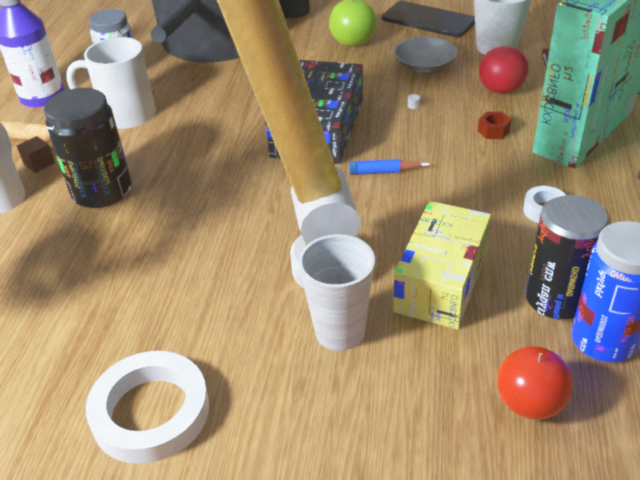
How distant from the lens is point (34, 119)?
114.7cm

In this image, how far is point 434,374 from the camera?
75.6 centimetres

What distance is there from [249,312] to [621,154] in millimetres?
544

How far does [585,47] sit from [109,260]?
613mm

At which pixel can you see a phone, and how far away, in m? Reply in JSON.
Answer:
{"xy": [429, 18], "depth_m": 1.311}

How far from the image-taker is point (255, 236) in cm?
92.4

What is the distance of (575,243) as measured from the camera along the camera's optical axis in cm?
72.4

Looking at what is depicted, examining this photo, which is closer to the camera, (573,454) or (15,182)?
(573,454)

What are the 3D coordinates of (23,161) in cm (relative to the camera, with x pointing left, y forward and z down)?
(41.0, 105.3, -10.9)

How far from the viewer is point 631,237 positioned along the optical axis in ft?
2.261

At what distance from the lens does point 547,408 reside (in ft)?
2.222

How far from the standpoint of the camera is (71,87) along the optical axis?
110.9cm

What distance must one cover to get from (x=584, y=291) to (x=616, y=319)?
0.039 meters

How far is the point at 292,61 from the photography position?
674 millimetres

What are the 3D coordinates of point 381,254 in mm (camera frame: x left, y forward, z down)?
(-72, 889, 17)

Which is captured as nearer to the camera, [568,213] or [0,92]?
[568,213]

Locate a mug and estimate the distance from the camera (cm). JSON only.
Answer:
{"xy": [119, 79], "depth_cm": 106.4}

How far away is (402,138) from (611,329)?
441 millimetres

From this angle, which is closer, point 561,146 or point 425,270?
point 425,270
